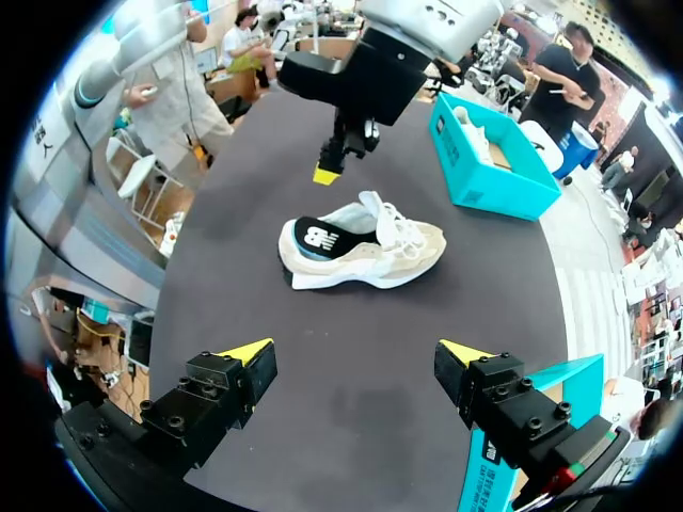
What is the range offset of pixel <210, 111> behind pixel <340, 290>? Roughly is fine. Use a full sentence. The offset in depth of pixel <210, 111> relative to pixel <340, 290> is 328 millimeters.
Find out if the sneaker located at <363, 250> is farther than 100 millimeters from the camera
Yes or no? Yes
Which has the lower depth value, pixel <435, 152> or pixel <447, 85>? Use a full sentence. Of pixel <447, 85> and pixel <435, 152>, the one nearer the lens is pixel <435, 152>.
What's the depth of pixel <455, 128> in this frame? Roughly is fine. Use a full sentence. The camera sees pixel <455, 128> at a depth of 447 millimeters.
Who's farther from the camera here, pixel <315, 122> or pixel <535, 213>? Use a full sentence. Measured from the camera, the farther of pixel <315, 122> and pixel <535, 213> is pixel <315, 122>.
how far away is pixel <210, 111> from the sneaker located at <363, 250>
Roughly is fine. Use a full sentence. As the crow flies, the sneaker located at <363, 250> to pixel <210, 111> is 1072 millimeters.
